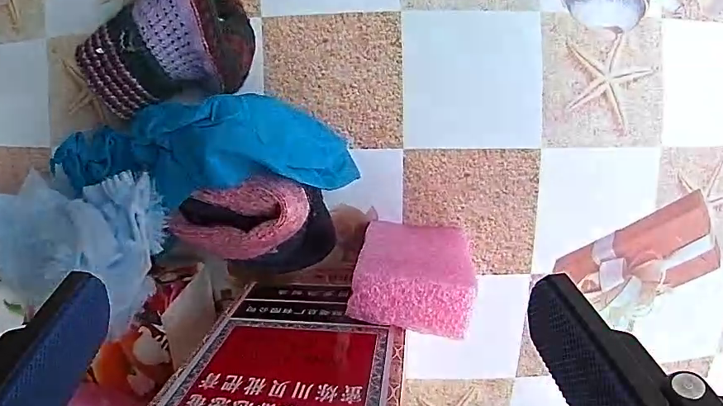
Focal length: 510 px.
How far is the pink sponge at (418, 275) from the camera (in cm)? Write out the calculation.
Physical size ≈ 4.5 cm
Edge pixels: (356, 263), (477, 288)
Size in the image = √((477 − 356)² + (288 − 263)²) = 124 px
Distance = focal length × physical size / size in the image = 510 × 4.5 / 124 = 18.5 cm
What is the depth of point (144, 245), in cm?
19.0
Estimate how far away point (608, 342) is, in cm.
7.5
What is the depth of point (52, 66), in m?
0.26
